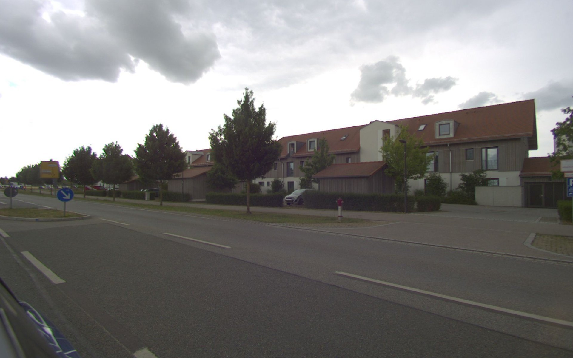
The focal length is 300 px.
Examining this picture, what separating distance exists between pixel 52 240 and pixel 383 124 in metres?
33.6

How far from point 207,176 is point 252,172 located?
17717 mm

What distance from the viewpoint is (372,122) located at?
35852 mm

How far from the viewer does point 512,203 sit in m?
24.6

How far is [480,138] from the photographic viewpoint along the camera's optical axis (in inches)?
1097

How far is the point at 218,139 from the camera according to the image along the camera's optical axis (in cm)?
1774

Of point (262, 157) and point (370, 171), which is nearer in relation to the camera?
point (262, 157)

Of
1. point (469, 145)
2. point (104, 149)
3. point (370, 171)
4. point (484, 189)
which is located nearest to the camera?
point (370, 171)

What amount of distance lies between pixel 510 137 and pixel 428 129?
842cm

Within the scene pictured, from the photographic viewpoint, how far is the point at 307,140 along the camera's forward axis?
4266 cm

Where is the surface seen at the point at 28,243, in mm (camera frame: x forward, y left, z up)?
(7261, 6194, -1557)

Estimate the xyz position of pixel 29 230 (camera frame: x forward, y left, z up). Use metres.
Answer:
(9.51, 8.05, -1.62)

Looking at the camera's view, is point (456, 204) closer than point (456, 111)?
Yes

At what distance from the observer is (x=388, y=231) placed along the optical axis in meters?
10.2

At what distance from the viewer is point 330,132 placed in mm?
45680

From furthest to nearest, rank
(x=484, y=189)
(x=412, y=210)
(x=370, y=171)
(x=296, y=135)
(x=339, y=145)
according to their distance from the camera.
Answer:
(x=296, y=135) → (x=339, y=145) → (x=484, y=189) → (x=370, y=171) → (x=412, y=210)

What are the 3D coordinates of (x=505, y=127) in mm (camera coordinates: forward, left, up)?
(27824, -20905, 4554)

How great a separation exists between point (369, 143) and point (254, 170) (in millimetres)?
22760

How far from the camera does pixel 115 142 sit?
34644 millimetres

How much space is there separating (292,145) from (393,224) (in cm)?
3456

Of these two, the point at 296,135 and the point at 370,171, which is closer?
the point at 370,171

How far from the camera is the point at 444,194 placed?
28488 mm

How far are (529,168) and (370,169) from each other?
55.4 ft
